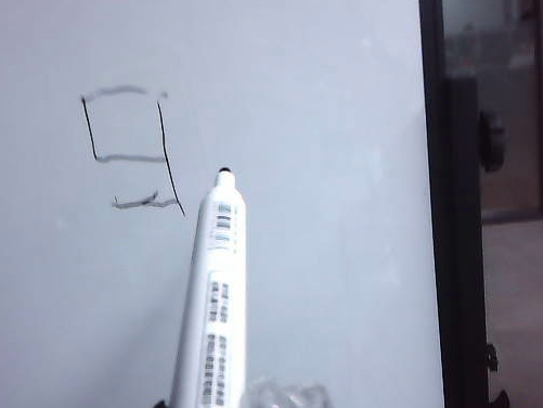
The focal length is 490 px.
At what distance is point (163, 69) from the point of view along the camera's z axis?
418mm

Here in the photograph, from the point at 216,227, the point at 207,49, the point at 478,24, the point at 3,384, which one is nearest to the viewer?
the point at 216,227

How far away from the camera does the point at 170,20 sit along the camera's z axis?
40.3cm

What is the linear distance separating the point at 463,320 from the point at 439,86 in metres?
0.206

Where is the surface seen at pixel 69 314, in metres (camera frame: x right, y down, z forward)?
(-0.212, 0.116, 0.511)

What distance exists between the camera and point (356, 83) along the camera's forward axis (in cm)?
40.5

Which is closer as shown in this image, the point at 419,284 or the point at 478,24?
the point at 419,284

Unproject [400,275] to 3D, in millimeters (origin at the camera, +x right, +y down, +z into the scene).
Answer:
(119, 66, 457)

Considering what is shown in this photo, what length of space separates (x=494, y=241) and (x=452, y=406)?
2.562m

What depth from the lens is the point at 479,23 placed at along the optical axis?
2.642 m

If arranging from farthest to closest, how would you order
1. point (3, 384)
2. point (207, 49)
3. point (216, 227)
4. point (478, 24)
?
point (478, 24) > point (3, 384) > point (207, 49) > point (216, 227)

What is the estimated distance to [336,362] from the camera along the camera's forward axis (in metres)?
0.497

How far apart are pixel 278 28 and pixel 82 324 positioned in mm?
356

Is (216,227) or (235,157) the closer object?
(216,227)

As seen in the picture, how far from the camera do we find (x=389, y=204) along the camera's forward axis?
0.436 meters

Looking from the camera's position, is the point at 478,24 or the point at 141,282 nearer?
the point at 141,282

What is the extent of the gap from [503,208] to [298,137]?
2.881 meters

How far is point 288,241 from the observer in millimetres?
458

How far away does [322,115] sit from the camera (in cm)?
41.6

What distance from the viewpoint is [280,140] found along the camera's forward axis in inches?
16.80

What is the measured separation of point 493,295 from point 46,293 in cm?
222.3

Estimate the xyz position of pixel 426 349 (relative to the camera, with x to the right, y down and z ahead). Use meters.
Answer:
(0.150, 0.142, 0.481)

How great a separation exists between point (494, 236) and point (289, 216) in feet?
9.035
